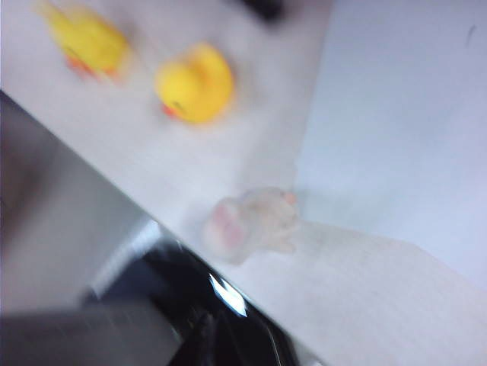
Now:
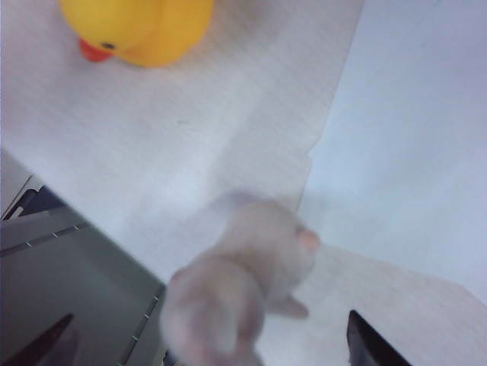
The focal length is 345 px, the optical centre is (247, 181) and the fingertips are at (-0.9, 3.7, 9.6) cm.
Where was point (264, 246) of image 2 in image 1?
[262, 200]
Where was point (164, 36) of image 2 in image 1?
[205, 100]
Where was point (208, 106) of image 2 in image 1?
[232, 143]
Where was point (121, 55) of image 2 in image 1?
[182, 113]
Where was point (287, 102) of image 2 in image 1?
[278, 136]
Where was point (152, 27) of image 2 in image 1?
[198, 93]
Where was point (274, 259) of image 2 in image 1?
[267, 206]
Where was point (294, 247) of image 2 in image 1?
[280, 201]
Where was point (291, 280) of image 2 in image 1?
[281, 223]
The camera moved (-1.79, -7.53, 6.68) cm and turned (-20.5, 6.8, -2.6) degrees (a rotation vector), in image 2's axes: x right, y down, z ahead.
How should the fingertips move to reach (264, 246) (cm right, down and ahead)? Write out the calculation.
Match in image 1: (262, 200)
Lens distortion: small
Without the rotation = (262, 200) rotated by (20.5, -6.8, 2.6) degrees = (222, 73)
Disparity in y = 73 − 246 = -173 px
Pixels from centre = 73 − 181 = -108 px
Depth = (focal length × move down − pixels from centre × move ahead) ÷ disparity = (345 × (-7.53) − (-108) × 6.68) ÷ (-173) = (-2597.85 − (-721.44)) ÷ (-173) = -1876.41 ÷ (-173) = 10.8 cm
Right of the camera = (x − centre x) × depth ÷ focal length = (264 − 247) × 10.8 ÷ 345 = 0.5 cm
Down from the camera = (y − centre y) × depth ÷ focal length = (246 − 181) × 10.8 ÷ 345 = 2.0 cm
From the fingertips = (right, down, depth) − fingertips = (0.5, 2.0, 10.8) − (-0.9, 3.7, 9.6) = (1.4, -1.7, 1.2) cm
Is that point where the fingertips would close? no
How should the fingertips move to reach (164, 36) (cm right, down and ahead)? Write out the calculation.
Match in image 1: (205, 100)
Lens distortion: small
Without the rotation = (205, 100) rotated by (20.5, -6.8, 2.6) degrees = (159, -57)
Disparity in y = -57 − 36 = -93 px
Pixels from centre = -57 − 181 = -238 px
Depth = (focal length × move down − pixels from centre × move ahead) ÷ disparity = (345 × (-7.53) − (-238) × 6.68) ÷ (-93) = (-2597.85 − (-1589.84)) ÷ (-93) = -1008.01 ÷ (-93) = 10.8 cm
Right of the camera = (x − centre x) × depth ÷ focal length = (164 − 247) × 10.8 ÷ 345 = -2.6 cm
Down from the camera = (y − centre y) × depth ÷ focal length = (36 − 181) × 10.8 ÷ 345 = -4.5 cm
From the fingertips = (right, down, depth) − fingertips = (-2.6, -4.5, 10.8) − (-0.9, 3.7, 9.6) = (-1.7, -8.2, 1.2) cm
Is that point where the fingertips would close? no
